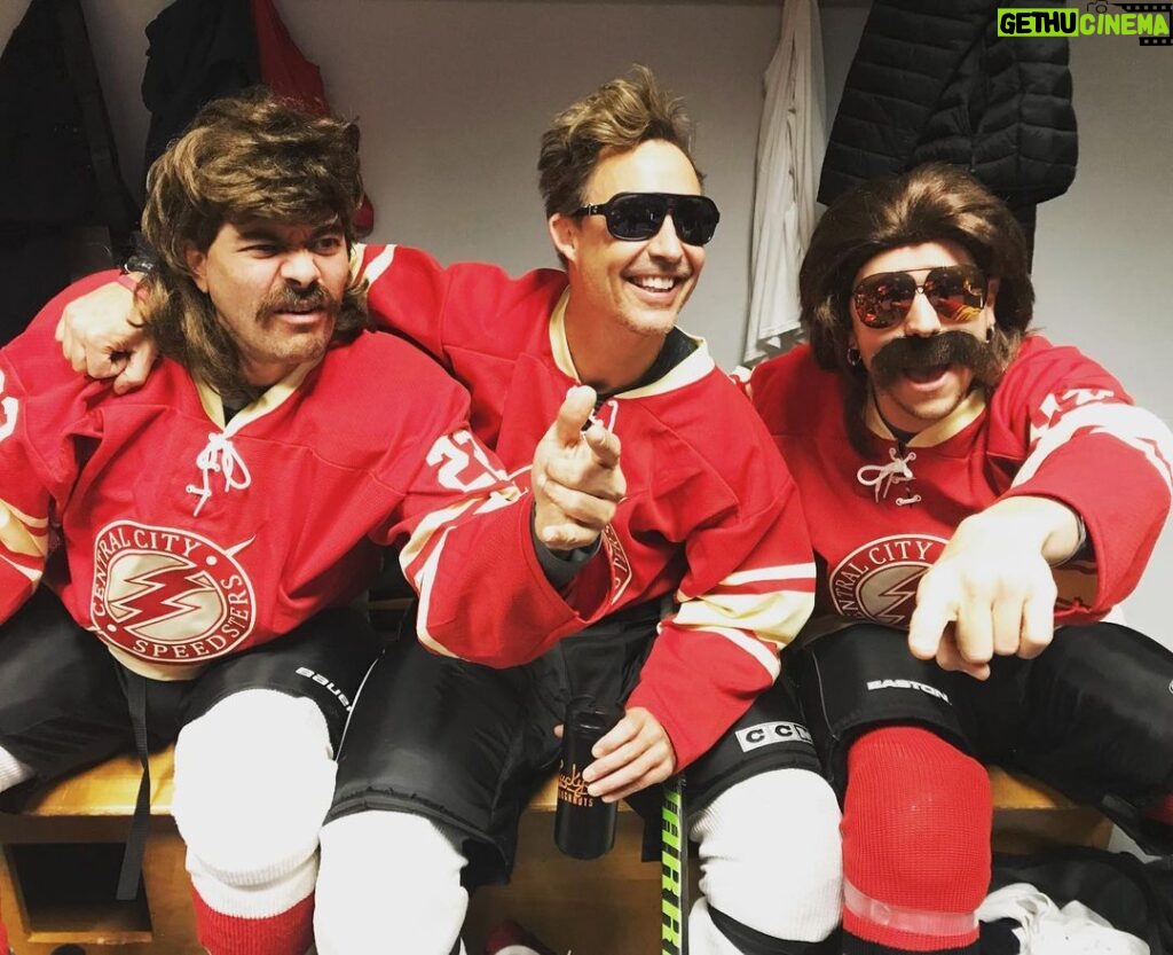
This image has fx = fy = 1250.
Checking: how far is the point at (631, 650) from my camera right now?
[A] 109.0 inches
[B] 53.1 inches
B
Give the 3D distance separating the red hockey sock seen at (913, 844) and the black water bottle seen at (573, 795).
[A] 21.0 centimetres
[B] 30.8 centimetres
B
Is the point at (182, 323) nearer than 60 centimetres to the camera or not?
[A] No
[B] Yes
A
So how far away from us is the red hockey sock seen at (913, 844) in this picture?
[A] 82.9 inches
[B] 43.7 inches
B
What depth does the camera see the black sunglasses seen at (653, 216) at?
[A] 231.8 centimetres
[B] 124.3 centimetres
B
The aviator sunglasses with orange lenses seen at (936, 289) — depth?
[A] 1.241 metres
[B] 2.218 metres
A
